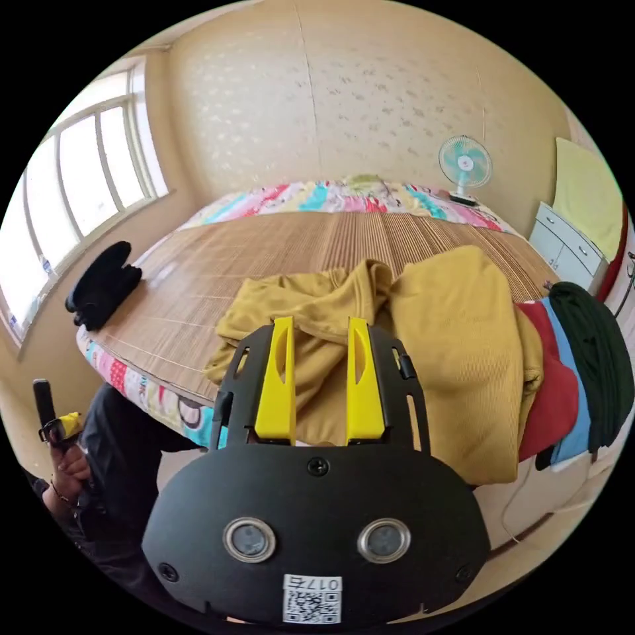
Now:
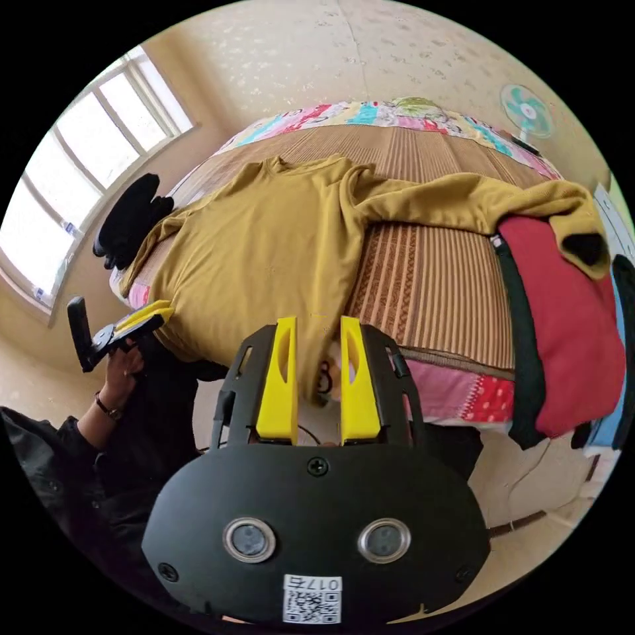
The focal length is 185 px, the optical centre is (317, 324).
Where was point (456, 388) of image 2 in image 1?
hidden
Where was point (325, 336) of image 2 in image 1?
hidden
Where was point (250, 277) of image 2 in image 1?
[204, 370]
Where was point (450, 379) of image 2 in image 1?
hidden
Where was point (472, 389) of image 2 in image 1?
hidden
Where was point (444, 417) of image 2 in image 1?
hidden
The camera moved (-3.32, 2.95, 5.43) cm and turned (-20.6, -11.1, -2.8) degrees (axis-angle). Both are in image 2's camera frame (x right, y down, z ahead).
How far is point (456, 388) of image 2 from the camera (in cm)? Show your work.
Same point in image 1: hidden, so can't triangulate
Estimated depth ~ 15.0 cm
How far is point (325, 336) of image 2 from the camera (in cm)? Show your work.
Same point in image 1: hidden, so can't triangulate
Estimated depth ~ 19.2 cm
